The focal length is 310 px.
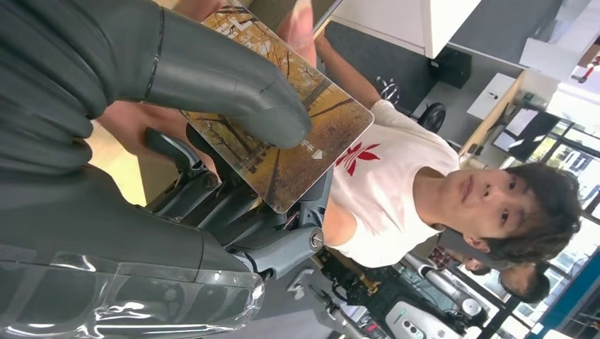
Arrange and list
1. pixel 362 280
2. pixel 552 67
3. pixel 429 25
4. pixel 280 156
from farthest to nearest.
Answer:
pixel 552 67 > pixel 362 280 > pixel 429 25 > pixel 280 156

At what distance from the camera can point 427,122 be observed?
6.425 ft

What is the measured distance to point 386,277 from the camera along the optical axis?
1.815 m

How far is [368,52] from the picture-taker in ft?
6.185

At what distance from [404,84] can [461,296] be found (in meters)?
1.515

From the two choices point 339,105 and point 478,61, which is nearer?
point 339,105

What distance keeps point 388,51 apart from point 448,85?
787mm

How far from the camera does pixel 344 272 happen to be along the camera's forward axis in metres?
1.981

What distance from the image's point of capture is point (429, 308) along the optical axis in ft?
5.318

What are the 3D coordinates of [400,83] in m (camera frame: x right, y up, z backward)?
(0.749, 0.671, -2.257)

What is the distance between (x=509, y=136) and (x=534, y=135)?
155mm

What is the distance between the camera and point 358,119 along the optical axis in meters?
0.129

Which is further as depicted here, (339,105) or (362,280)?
(362,280)

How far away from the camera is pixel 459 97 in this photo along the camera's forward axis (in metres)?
2.355

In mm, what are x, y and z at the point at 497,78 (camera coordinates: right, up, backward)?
(1384, 666, -2111)

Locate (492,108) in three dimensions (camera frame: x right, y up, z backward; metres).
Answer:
(1.336, 0.454, -2.094)

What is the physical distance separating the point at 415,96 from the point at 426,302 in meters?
1.594

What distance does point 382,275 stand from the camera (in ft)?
6.014

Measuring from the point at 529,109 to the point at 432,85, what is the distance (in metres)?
0.730

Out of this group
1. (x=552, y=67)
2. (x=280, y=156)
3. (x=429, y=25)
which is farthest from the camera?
(x=552, y=67)

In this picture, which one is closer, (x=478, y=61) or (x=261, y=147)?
(x=261, y=147)

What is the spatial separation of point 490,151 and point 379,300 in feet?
5.000

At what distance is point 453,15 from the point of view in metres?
0.444
